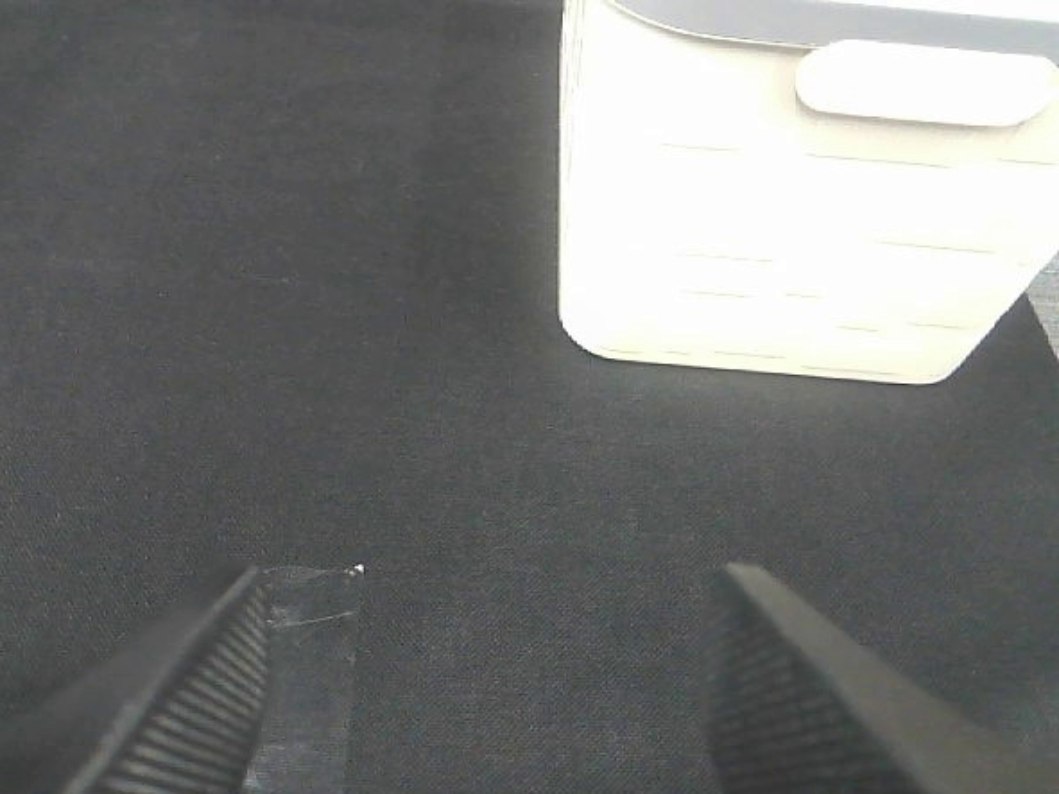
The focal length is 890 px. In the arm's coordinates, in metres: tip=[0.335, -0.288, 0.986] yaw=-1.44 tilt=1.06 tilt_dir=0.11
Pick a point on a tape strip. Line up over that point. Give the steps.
Tape strip: pixel (298, 699)
Going straight down, the gripper lands: below the image
Gap right in the image ≈ -0.059 m
Gap up in the image ≈ 0.086 m
Image right, in the arm's axes = (cos(yaw), sin(yaw)) = (cos(-1.44), sin(-1.44)) = (0.130, -0.991)
Image up, in the arm's axes = (-sin(yaw), cos(yaw)) = (0.991, 0.130)
Move = gap right * image right + gap up * image up = -0.059 * (0.130, -0.991) + 0.086 * (0.991, 0.130) = (0.078, 0.070) m
New position = tip + move = (0.335, -0.288) + (0.078, 0.070) = (0.413, -0.218) m
Length of the move = sqrt(0.078^2 + 0.070^2) = 0.105 m
Lined up to begin with (within 0.02 m)? 0.105 >= 0.02, so no
